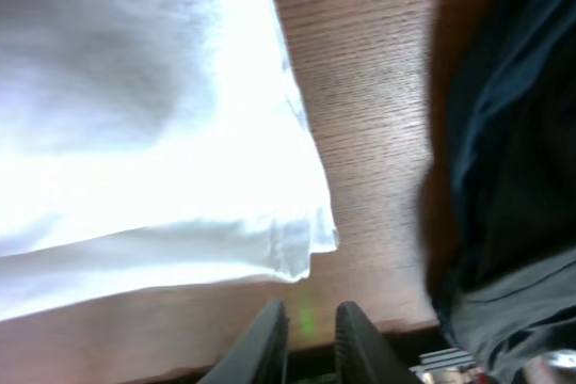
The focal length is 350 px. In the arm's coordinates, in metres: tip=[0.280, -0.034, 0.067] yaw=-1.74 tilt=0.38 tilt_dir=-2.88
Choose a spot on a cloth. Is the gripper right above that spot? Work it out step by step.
Cloth: at (549, 287)
Spot straight below the gripper: (282, 147)
Gap right in the image ≈ 0.127 m
Gap up in the image ≈ -0.065 m
Image right, in the arm's axes = (cos(yaw), sin(yaw)) = (cos(-1.74), sin(-1.74)) = (-0.168, -0.986)
Image up, in the arm's axes = (-sin(yaw), cos(yaw)) = (0.986, -0.168)
Move = gap right × image right + gap up × image up = 0.127 × (-0.168, -0.986) + (-0.065) × (0.986, -0.168) = (-0.085, -0.114) m
Target = tip + move = (0.280, -0.034) + (-0.085, -0.114) = (0.195, -0.148) m
Length of the move = √((-0.085)² + (-0.114)²) = 0.142 m
Lined up (within 0.02 m)? 0.142 ≥ 0.02, so no
